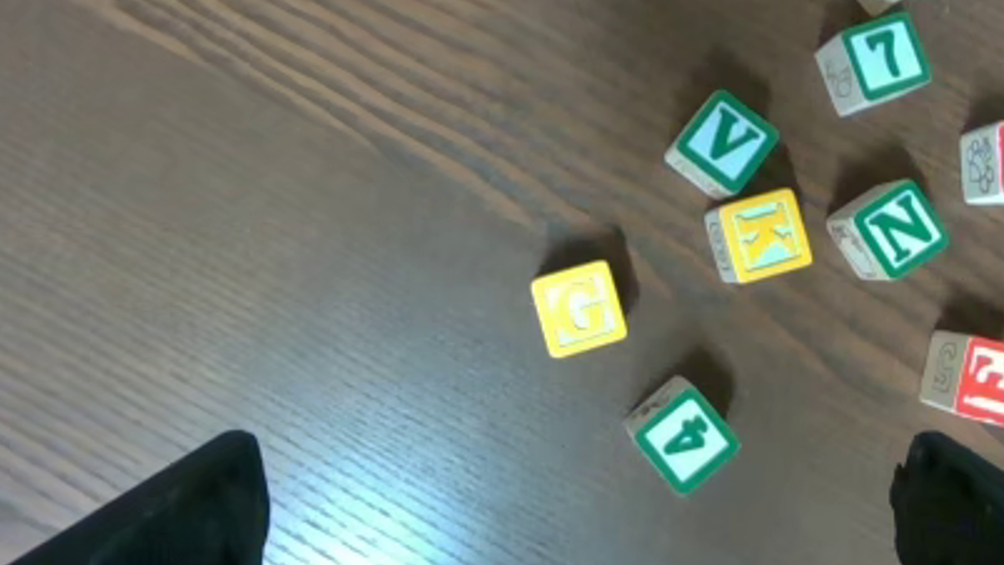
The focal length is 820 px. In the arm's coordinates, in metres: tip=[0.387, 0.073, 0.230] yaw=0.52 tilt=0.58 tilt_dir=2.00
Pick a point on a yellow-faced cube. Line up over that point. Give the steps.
Yellow-faced cube: pixel (578, 308)
Going straight down, the gripper lands at: (535, 345)
Gap right in the image ≈ 0.015 m
Gap up in the image ≈ 0.016 m
Image right, in the arm's axes = (cos(yaw), sin(yaw)) = (cos(0.52), sin(0.52)) = (0.868, 0.497)
Image up, in the arm's axes = (-sin(yaw), cos(yaw)) = (-0.497, 0.868)
Move = gap right * image right + gap up * image up = 0.015 * (0.868, 0.497) + 0.016 * (-0.497, 0.868) = (0.005, 0.021) m
Target = tip + move = (0.387, 0.073) + (0.005, 0.021) = (0.392, 0.094) m
Length of the move = sqrt(0.005^2 + 0.021^2) = 0.022 m
Lined up already (within 0.02 m)? 0.022 >= 0.02, so no
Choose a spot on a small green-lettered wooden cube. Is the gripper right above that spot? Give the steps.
Small green-lettered wooden cube: pixel (872, 58)
Going straight down, the gripper lands at: (535, 345)
Gap right in the image ≈ 0.129 m
Gap up in the image ≈ 0.114 m
Image right, in the arm's axes = (cos(yaw), sin(yaw)) = (cos(0.52), sin(0.52)) = (0.868, 0.497)
Image up, in the arm's axes = (-sin(yaw), cos(yaw)) = (-0.497, 0.868)
Move = gap right * image right + gap up * image up = 0.129 * (0.868, 0.497) + 0.114 * (-0.497, 0.868) = (0.055, 0.163) m
Target = tip + move = (0.387, 0.073) + (0.055, 0.163) = (0.442, 0.236) m
Length of the move = sqrt(0.055^2 + 0.163^2) = 0.172 m
Lined up (within 0.02 m)? 0.172 >= 0.02, so no
